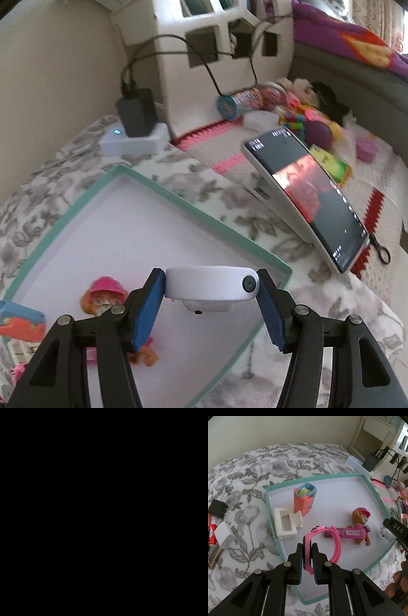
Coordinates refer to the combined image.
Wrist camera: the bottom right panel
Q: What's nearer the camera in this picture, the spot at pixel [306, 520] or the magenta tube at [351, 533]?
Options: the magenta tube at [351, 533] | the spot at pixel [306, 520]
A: the magenta tube at [351, 533]
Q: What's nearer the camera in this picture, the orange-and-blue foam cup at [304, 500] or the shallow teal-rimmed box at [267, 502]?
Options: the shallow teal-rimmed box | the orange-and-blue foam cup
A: the orange-and-blue foam cup
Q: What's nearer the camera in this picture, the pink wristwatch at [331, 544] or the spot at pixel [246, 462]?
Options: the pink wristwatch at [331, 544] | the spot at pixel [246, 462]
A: the pink wristwatch at [331, 544]
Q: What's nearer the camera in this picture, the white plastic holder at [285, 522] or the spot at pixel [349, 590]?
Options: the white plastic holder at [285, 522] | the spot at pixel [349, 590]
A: the spot at pixel [349, 590]
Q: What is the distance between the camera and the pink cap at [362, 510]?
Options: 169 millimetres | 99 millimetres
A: 169 millimetres
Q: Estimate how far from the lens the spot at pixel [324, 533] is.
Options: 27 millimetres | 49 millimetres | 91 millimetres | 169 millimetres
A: 169 millimetres
